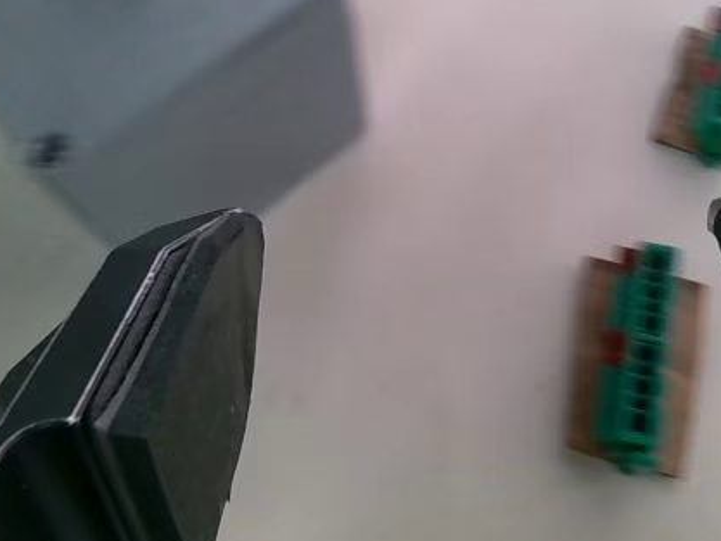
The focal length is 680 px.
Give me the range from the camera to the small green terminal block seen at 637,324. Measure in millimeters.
The depth is 145 millimeters.
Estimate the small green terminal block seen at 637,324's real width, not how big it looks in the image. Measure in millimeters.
About 13 millimeters.
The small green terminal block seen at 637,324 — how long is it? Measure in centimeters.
Maybe 4.7 centimeters.
